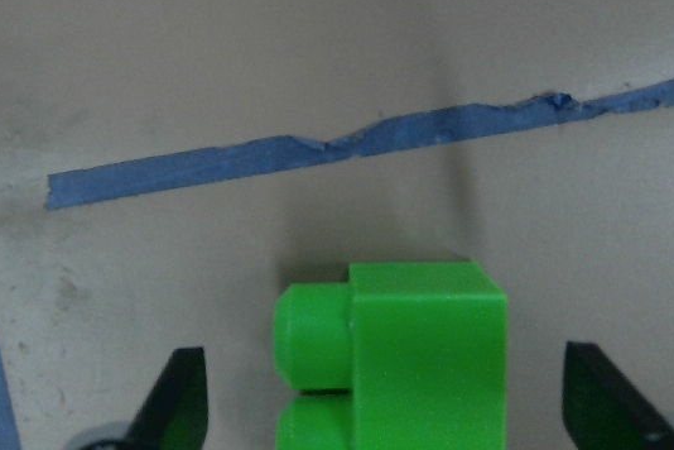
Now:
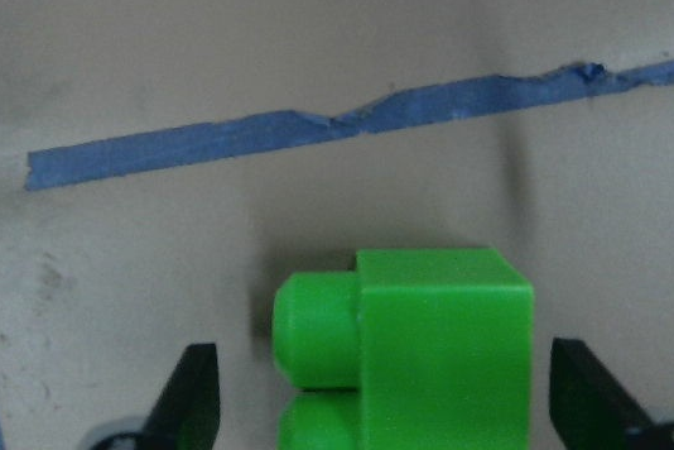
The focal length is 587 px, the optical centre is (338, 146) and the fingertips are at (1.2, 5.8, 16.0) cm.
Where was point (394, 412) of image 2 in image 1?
[384, 413]
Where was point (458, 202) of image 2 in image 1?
[442, 220]
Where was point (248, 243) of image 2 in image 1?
[250, 256]
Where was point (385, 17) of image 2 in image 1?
[373, 52]
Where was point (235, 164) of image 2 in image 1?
[238, 185]
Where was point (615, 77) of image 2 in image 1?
[582, 106]
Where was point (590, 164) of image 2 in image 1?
[561, 185]
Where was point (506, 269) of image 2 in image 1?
[485, 280]
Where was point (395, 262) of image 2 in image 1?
[384, 274]
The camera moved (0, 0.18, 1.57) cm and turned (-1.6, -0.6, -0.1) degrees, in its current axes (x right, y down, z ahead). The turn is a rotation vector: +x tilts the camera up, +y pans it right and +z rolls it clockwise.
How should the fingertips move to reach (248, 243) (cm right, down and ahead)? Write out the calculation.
Same point in image 1: (250, 256)
Lens distortion: small
Without the rotation = (250, 256) rotated by (1.6, 0.6, 0.1) degrees = (257, 239)
Parallax in x = 257 - 248 = 9 px, too small to triangulate
Depth by eye ≈ 16.1 cm
Right of the camera = (x - centre x) · depth / focal length = (248 - 338) · 16.1 / 587 = -2.5 cm
Down from the camera = (y - centre y) · depth / focal length = (243 - 146) · 16.1 / 587 = 2.7 cm
Offset = (right, down, depth) - fingertips = (-2.5, 2.7, 16.1) - (1.2, 5.8, 16.0) = (-3.7, -3.1, 0.1) cm
Between the fingers? no
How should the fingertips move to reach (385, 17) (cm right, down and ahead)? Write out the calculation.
Same point in image 1: (373, 52)
Lens distortion: small
Without the rotation = (373, 52) rotated by (1.6, 0.6, 0.1) degrees = (380, 35)
Parallax in y = 35 - 17 = 18 px
Pixels from centre = 35 - 146 = -111 px
Depth = (focal length · move down - pixels from centre · move ahead) / parallax = (587 · 0.18 - (-111) · 1.57) / 18 = (105.66 - (-174.27)) / 18 = 279.93 / 18 = 15.6 cm
Right of the camera = (x - centre x) · depth / focal length = (385 - 338) · 15.6 / 587 = 1.2 cm
Down from the camera = (y - centre y) · depth / focal length = (17 - 146) · 15.6 / 587 = -3.4 cm
Offset = (right, down, depth) - fingertips = (1.2, -3.4, 15.6) - (1.2, 5.8, 16.0) = (0.0, -9.2, -0.4) cm
Between the fingers? no
